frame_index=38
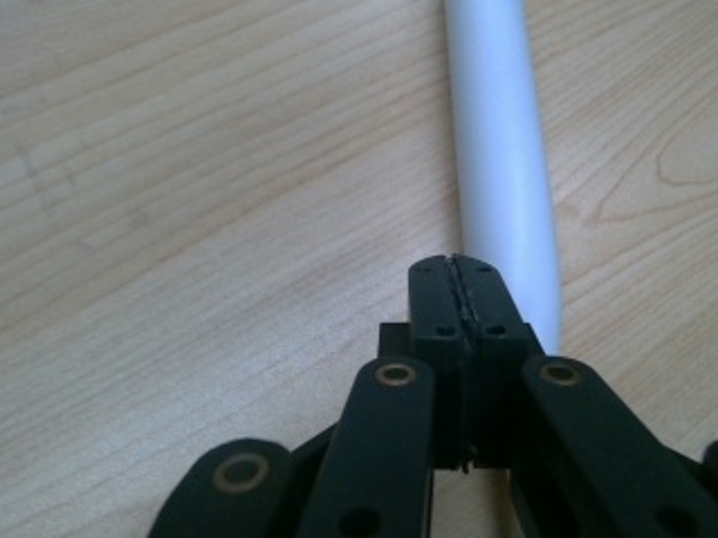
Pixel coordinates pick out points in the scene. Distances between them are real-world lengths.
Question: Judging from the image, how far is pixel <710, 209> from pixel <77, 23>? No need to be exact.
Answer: Somewhere around 8in.

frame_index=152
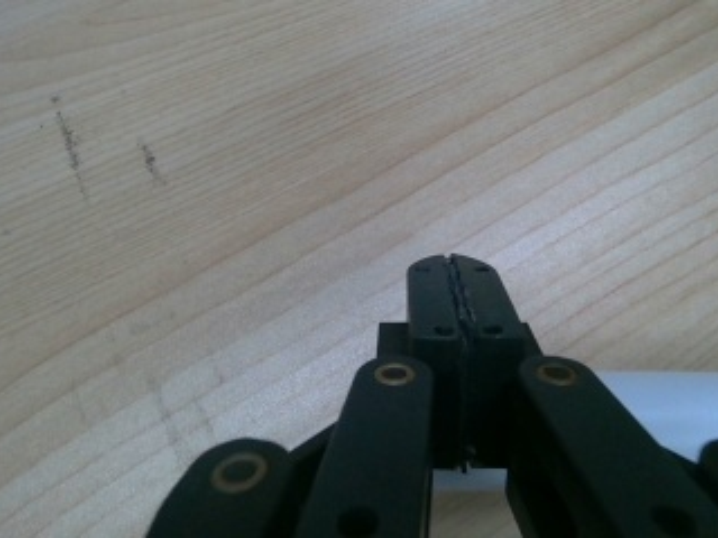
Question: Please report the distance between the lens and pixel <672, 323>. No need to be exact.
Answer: Roughly 5in from the viewpoint.

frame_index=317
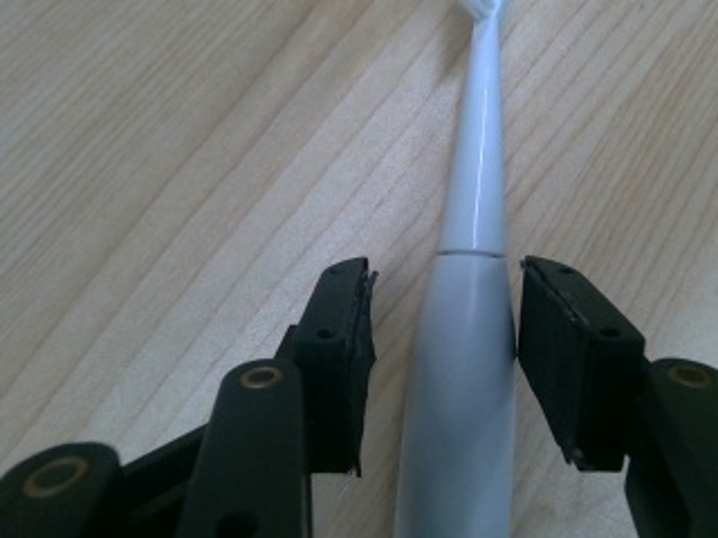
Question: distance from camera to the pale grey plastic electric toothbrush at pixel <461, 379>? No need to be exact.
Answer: Around 4in.

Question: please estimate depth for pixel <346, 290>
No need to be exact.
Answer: Pixel <346, 290> sits about 3in away.

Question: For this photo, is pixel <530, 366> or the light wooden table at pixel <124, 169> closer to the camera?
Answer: Pixel <530, 366> sits closer.

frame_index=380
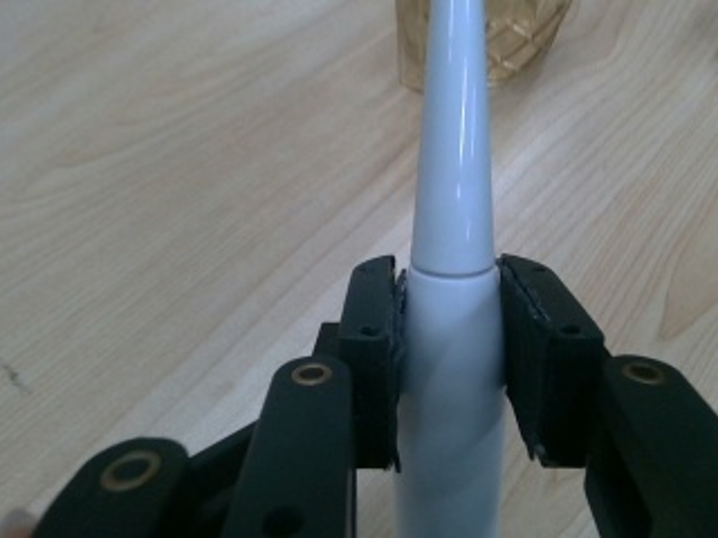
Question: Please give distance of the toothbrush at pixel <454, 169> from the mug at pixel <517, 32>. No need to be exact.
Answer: Somewhere around 5in.

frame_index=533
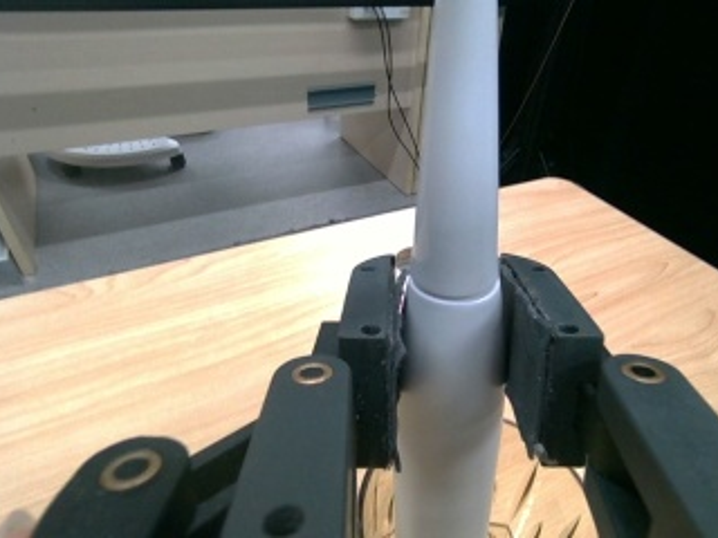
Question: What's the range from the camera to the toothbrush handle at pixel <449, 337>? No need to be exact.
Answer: The toothbrush handle at pixel <449, 337> sits about 3in away.

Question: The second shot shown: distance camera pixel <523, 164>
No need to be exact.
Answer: Close to 5in.

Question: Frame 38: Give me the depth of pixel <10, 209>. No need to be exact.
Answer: 6in, roughly.

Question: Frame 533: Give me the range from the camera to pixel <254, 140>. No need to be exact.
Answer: About 78in from the camera.

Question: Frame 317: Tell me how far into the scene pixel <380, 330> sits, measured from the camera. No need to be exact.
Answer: About 5in from the camera.

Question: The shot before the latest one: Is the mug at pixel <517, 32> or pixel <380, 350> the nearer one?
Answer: Pixel <380, 350>, I think.

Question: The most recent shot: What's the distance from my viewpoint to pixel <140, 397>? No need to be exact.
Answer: The depth is 12in.

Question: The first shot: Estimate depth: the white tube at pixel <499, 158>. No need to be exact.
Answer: Estimated at 5in.

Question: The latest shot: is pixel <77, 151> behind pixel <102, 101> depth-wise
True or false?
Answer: true

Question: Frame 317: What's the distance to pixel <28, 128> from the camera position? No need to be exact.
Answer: 5in.

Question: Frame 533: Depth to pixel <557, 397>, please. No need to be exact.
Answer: Roughly 3in from the viewpoint.

